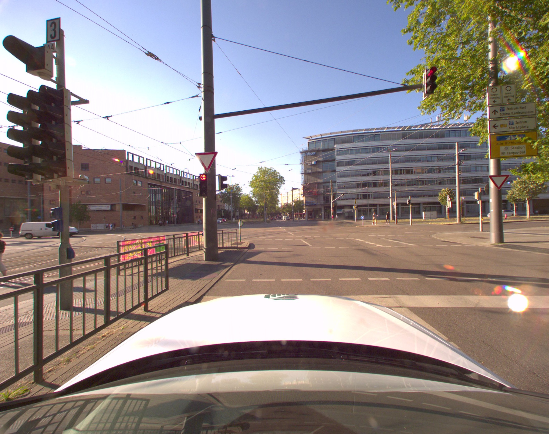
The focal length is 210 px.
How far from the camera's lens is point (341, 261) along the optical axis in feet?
22.7

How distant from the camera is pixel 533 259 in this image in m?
6.80

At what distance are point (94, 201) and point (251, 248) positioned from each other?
61.9 m

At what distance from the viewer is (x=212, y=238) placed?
297 inches

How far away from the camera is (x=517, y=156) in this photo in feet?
32.6

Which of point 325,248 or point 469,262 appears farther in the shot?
point 325,248

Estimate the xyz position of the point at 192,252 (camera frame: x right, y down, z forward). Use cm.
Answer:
(-376, 158, 902)

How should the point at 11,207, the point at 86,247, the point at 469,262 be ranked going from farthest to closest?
the point at 11,207, the point at 86,247, the point at 469,262

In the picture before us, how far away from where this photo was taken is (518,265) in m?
6.10

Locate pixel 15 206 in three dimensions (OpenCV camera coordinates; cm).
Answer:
(-6649, -228, 5201)

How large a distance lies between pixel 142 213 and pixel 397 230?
210 feet

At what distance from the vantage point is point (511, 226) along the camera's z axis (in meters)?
19.4

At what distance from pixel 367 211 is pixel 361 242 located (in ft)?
171

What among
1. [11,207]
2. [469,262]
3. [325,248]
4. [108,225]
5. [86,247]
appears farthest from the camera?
[11,207]

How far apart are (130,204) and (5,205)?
113 ft

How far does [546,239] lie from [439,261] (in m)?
8.92

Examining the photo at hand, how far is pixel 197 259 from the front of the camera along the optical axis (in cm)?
777

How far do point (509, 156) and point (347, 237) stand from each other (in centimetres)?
892

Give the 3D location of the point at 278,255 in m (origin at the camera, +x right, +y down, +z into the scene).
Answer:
(0.01, 1.57, 8.31)

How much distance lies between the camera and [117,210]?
53113 mm

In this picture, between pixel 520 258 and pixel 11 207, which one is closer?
pixel 520 258

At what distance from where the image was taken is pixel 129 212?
54663 millimetres

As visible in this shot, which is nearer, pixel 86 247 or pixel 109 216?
pixel 86 247
